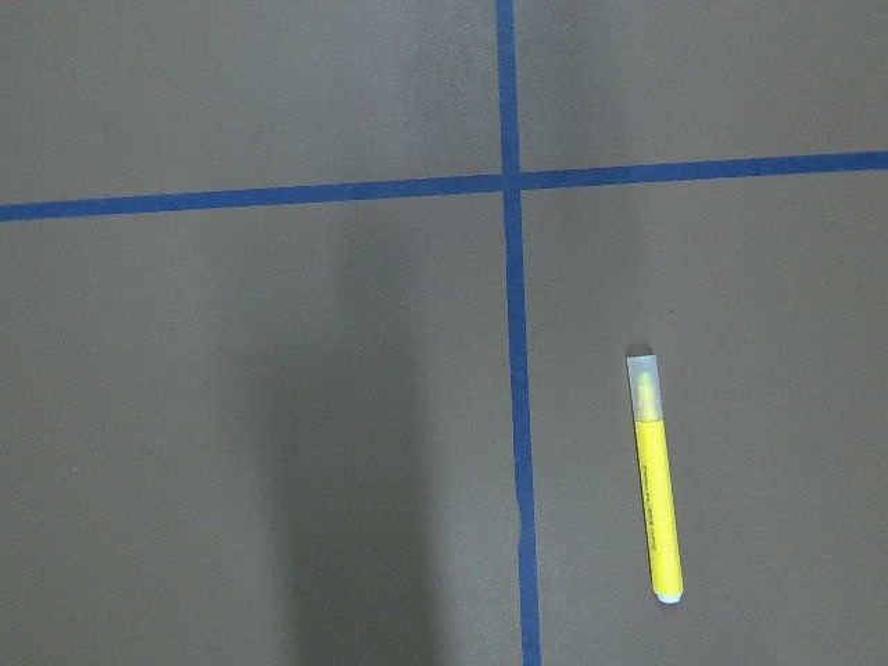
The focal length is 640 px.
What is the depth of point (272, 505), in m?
0.38
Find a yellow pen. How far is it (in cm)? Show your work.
Position in the image: (656, 482)
Endpoints: (640, 356), (669, 604)
Apparent size = sqrt((669 - 640)^2 + (604 - 356)^2) = 250 px
Actual size: about 13.7 cm
Distance from the camera = focal length * actual size / apparent size = 640 * 13.7 / 250 = 35.1 cm
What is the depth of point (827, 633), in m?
0.35
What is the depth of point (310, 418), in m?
0.38
